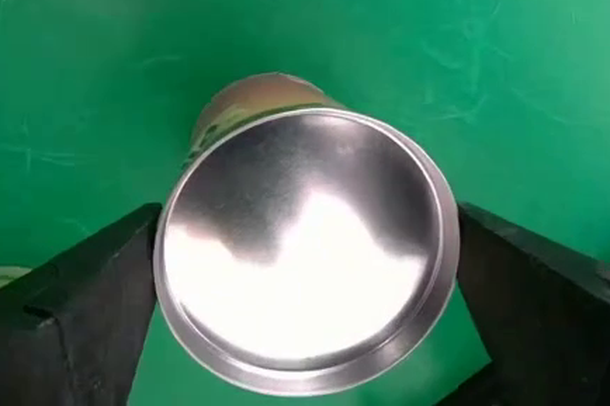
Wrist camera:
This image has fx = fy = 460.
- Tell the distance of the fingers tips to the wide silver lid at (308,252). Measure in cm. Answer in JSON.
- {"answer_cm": 0.7}
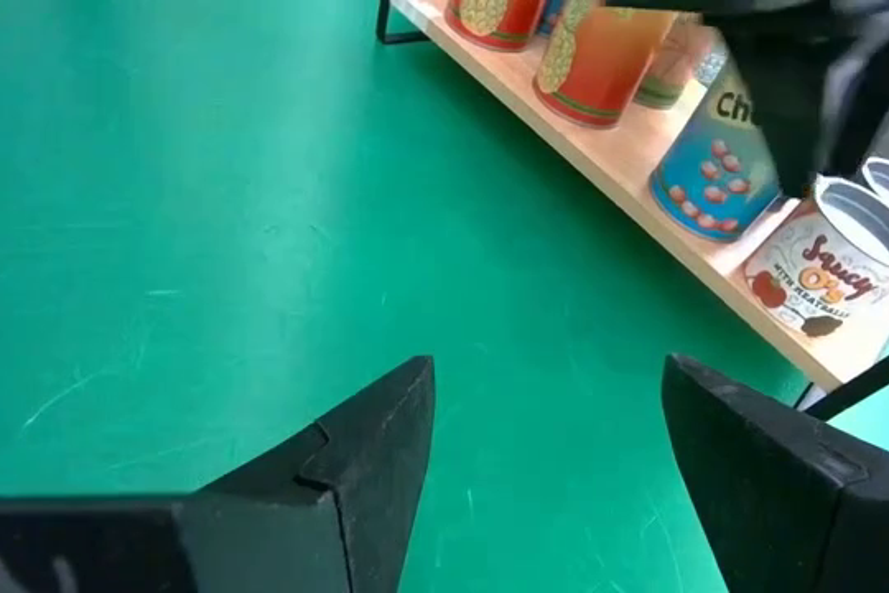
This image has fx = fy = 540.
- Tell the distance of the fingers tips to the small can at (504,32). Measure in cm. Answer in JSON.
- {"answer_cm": 32.0}
